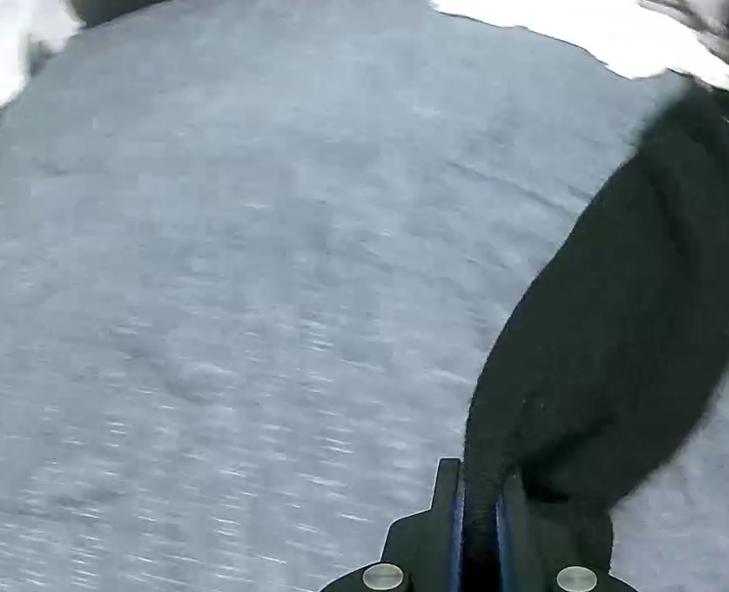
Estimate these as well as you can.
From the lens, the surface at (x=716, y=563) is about 19.0 centimetres away.
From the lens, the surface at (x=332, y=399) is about 27.7 centimetres away.
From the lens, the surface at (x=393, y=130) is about 42.4 centimetres away.
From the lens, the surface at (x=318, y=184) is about 39.0 centimetres away.
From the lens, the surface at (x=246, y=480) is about 25.3 centimetres away.
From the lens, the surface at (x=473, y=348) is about 28.6 centimetres away.
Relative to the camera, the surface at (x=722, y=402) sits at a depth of 24.6 centimetres.
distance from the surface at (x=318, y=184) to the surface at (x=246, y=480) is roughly 22.7 centimetres
